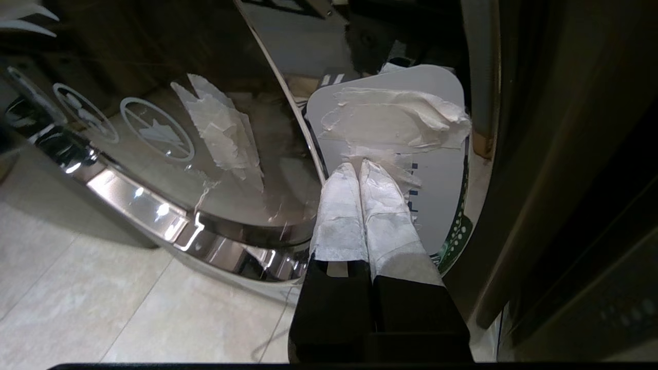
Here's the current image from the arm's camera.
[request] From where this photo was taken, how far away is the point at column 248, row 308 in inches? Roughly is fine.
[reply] 30
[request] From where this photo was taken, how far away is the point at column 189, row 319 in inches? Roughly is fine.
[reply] 30
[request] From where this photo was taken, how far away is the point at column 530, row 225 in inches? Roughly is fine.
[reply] 11
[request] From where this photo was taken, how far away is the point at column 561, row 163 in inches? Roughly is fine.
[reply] 8
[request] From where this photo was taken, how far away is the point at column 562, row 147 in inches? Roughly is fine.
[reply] 8
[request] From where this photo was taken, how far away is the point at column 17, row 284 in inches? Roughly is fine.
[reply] 36
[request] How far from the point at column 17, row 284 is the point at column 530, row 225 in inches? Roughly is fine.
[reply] 48
